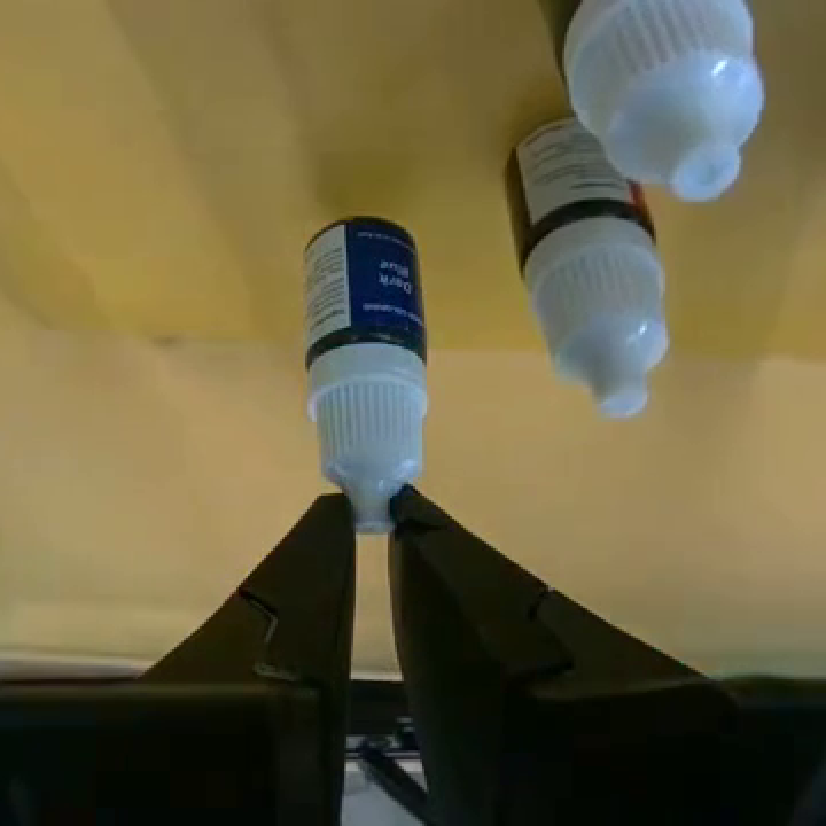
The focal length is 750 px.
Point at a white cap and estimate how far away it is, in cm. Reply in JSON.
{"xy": [666, 88], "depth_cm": 7.1}
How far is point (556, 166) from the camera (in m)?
0.11
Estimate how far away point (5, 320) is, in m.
0.16
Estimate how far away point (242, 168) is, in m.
0.13
